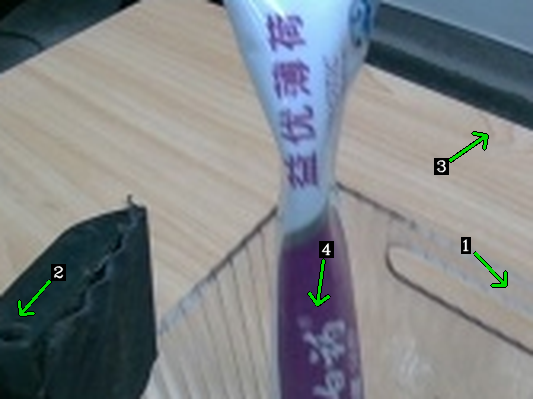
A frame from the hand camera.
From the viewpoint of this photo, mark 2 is 0.07 m away.
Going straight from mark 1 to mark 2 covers 0.13 m.
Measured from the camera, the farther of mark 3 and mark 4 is mark 3.
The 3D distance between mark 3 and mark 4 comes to 0.26 m.
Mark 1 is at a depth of 0.17 m.
